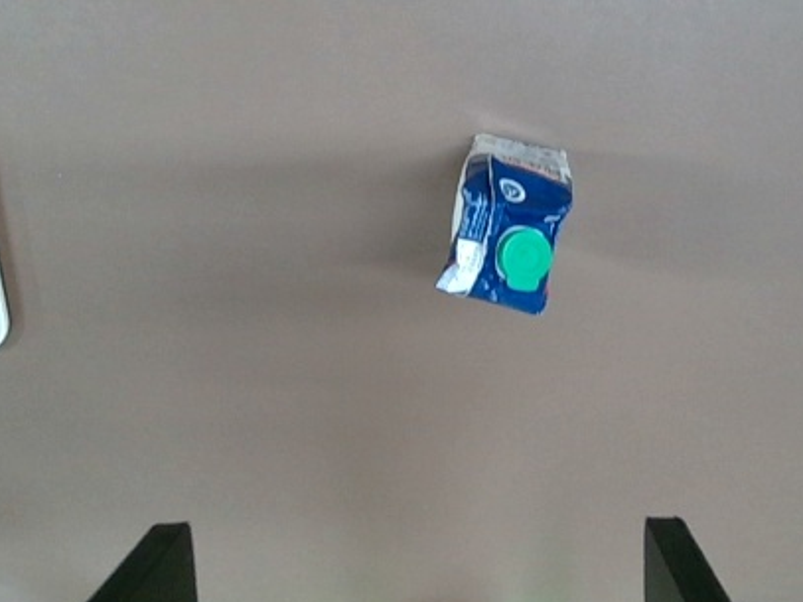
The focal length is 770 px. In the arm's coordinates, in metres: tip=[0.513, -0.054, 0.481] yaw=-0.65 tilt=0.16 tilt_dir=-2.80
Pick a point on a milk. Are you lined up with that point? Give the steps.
Milk: pixel (510, 227)
Spot straight below the gripper: (491, 231)
Error right in the picture: about 0.011 m
Error up in the picture: about 0.002 m
Picture right, in the arm's axes = (cos(yaw), sin(yaw)) = (cos(-0.65), sin(-0.65)) = (0.796, -0.605)
Picture up, in the arm's axes = (-sin(yaw), cos(yaw)) = (0.605, 0.796)
Move = error right * picture right + error up * picture up = 0.011 * (0.796, -0.605) + 0.002 * (0.605, 0.796) = (0.010, -0.005) m
Goal = tip + move = (0.513, -0.054) + (0.010, -0.005) = (0.523, -0.059) m
Length of the move = sqrt(0.010^2 + (-0.005)^2) = 0.011 m
Lined up (within 0.02 m)? 0.011 < 0.02, so yes
